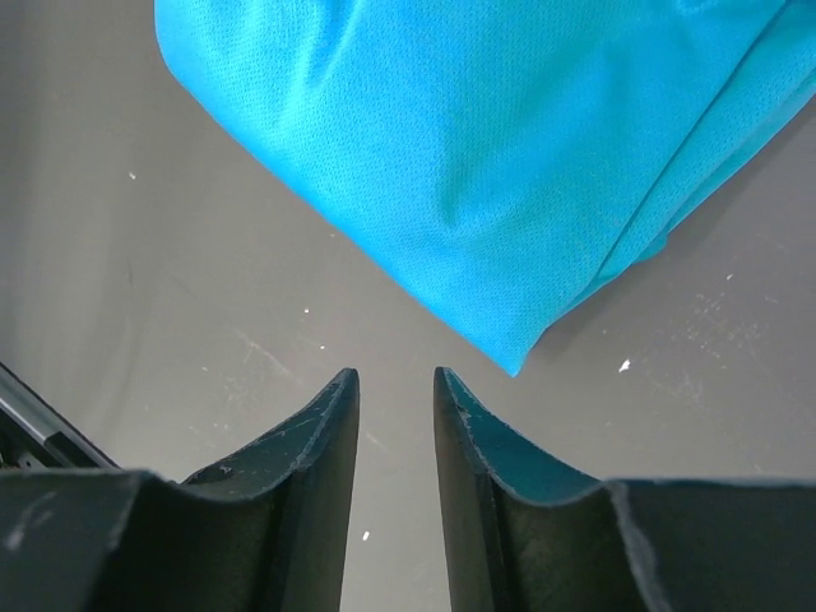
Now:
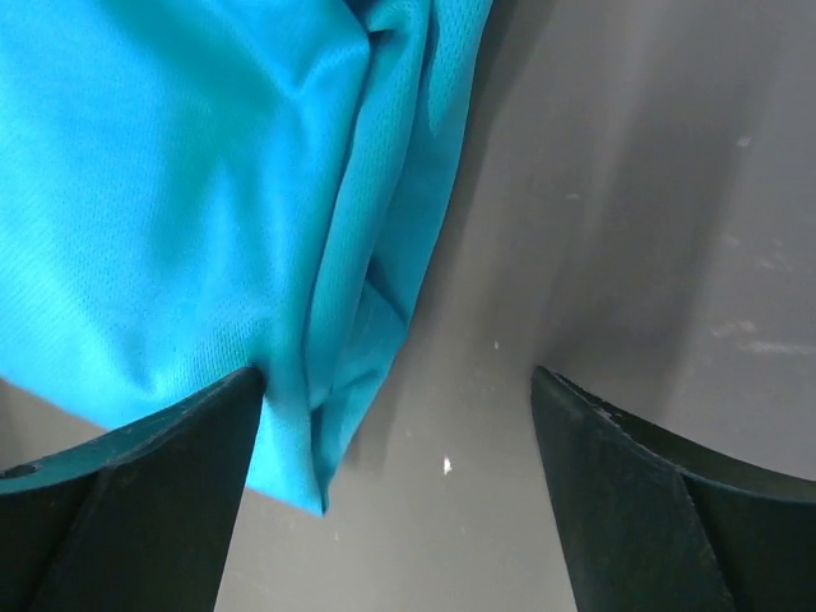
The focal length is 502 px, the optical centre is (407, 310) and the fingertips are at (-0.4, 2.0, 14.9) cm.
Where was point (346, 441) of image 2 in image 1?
[549, 327]
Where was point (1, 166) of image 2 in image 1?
out of view
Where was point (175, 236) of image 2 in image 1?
[540, 96]
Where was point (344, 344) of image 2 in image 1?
[649, 237]
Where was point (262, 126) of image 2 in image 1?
[647, 29]
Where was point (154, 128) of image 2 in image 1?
out of view
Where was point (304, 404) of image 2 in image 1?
[592, 274]
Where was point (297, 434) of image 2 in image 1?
[560, 296]
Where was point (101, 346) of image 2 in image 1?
[432, 169]
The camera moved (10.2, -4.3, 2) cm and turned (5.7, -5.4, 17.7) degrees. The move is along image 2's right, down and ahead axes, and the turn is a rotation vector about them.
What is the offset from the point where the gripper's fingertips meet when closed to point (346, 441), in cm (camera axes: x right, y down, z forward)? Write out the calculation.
In image 1: (549, 327)
Lens distortion: small
With the camera's turn undone = (549, 327) rotated by (-5.7, 5.4, -17.7) degrees = (608, 325)
Disparity in x = 608 - 346 = 262 px
Pixels from centre = 608 - 407 = 201 px
Depth = (focal length * move right - pixels from centre * move ahead) / disparity = (502 * 10.2 - 201 * 2) / 262 = (5120.4 - 402) / 262 = 4718.4 / 262 = 18.0 cm
Right of the camera = (x - centre x) * depth / focal length = (346 - 407) * 18.0 / 502 = -2.2 cm
Down from the camera = (y - centre y) * depth / focal length = (441 - 310) * 18.0 / 502 = 4.7 cm
From the fingertips = (right, down, depth) - fingertips = (-2.2, 4.7, 18.0) - (-0.4, 2.0, 14.9) = (-1.8, 2.7, 3.1) cm
Between the fingers? no
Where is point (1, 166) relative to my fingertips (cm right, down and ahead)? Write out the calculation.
In image 1: out of view, so can't triangulate
Estimated depth: about 12.9 cm
Right of the camera: about -10.6 cm
Down from the camera: about -3.8 cm
From the fingertips = (right, down, depth) - fingertips = (-10.6, -3.8, 12.9) - (-0.4, 2.0, 14.9) = (-10.2, -5.8, -2.0) cm
Between the fingers? no
